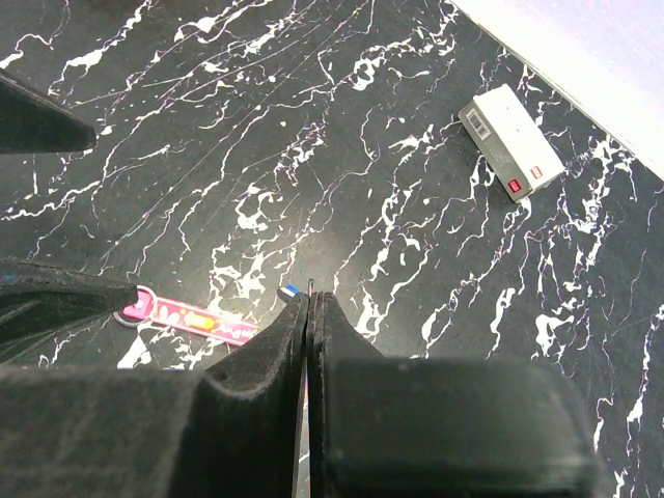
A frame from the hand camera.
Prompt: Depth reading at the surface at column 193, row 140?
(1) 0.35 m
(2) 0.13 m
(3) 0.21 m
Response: 1

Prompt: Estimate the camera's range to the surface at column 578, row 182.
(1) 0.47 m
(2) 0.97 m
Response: 1

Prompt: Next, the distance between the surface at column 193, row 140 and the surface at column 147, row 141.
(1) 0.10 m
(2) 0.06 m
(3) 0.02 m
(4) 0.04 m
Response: 4

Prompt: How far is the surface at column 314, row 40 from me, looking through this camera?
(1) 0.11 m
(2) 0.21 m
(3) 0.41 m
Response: 3

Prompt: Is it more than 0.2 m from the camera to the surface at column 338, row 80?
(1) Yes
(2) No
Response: 1

